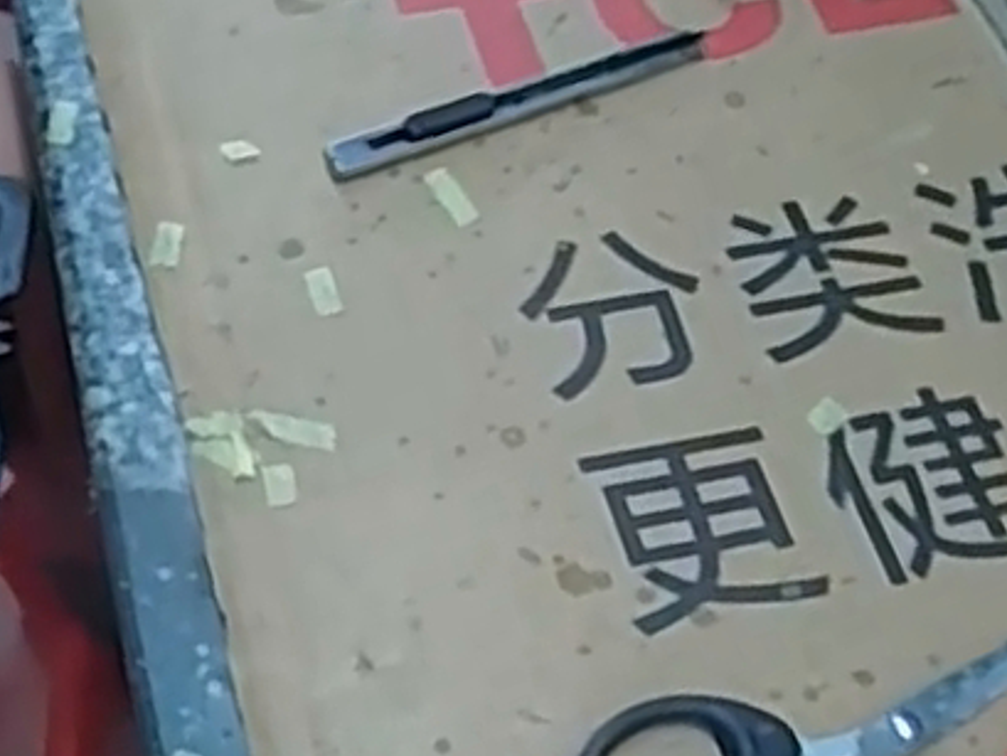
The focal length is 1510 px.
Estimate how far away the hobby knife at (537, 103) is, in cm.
44.3
